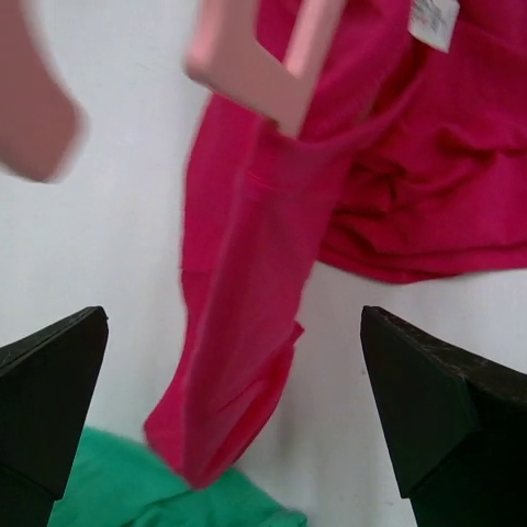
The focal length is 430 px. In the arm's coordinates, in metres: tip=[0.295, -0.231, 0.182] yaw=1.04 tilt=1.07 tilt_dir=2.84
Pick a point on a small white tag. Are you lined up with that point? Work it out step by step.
Small white tag: at (433, 17)
Where the gripper would land if lowered vertically: (329, 322)
Offset right in the image: about 0.076 m
Offset up in the image: about 0.151 m
Image right, in the arm's axes = (cos(yaw), sin(yaw)) = (cos(1.04), sin(1.04)) = (0.506, 0.862)
Image up, in the arm's axes = (-sin(yaw), cos(yaw)) = (-0.862, 0.506)
Move = offset right * image right + offset up * image up = 0.076 * (0.506, 0.862) + 0.151 * (-0.862, 0.506) = (-0.092, 0.142) m
New position = tip + move = (0.295, -0.231) + (-0.092, 0.142) = (0.203, -0.089) m
Length of the move = sqrt((-0.092)^2 + 0.142^2) = 0.169 m
Lined up (within 0.02 m)? 0.169 >= 0.02, so no
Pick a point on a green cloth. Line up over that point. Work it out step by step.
Green cloth: at (120, 485)
Where the gripper would land if lowered vertically: (329, 322)
Offset right in the image: about -0.167 m
Offset up in the image: about -0.127 m
Image right, in the arm's axes = (cos(yaw), sin(yaw)) = (cos(1.04), sin(1.04)) = (0.506, 0.862)
Image up, in the arm's axes = (-sin(yaw), cos(yaw)) = (-0.862, 0.506)
Move = offset right * image right + offset up * image up = -0.167 * (0.506, 0.862) + (-0.127) * (-0.862, 0.506) = (0.025, -0.208) m
New position = tip + move = (0.295, -0.231) + (0.025, -0.208) = (0.320, -0.439) m
Length of the move = sqrt(0.025^2 + (-0.208)^2) = 0.209 m
Lined up to begin with (within 0.02 m)? 0.209 >= 0.02, so no
